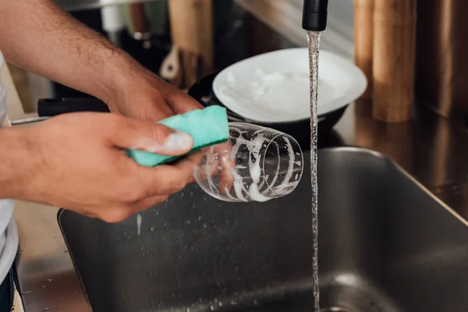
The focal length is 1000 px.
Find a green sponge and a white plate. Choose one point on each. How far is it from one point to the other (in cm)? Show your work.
Green sponge: pixel (193, 125), depth ≈ 93.1 cm
White plate: pixel (286, 86), depth ≈ 141.4 cm
Gap across the image ≈ 13.2 cm
Depth gap = 141.4 − 93.1 = 48.3 cm
Distance = √(gap across the image² + depth gap²) = √(13.2² + 48.3²) = 50.1 cm
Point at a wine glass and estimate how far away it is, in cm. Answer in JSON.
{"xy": [251, 165], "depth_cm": 107.1}
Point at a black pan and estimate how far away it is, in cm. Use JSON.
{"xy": [206, 101], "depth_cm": 137.1}
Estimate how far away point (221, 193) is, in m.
1.077
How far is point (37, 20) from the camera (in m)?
1.242
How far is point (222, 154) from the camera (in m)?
1.064
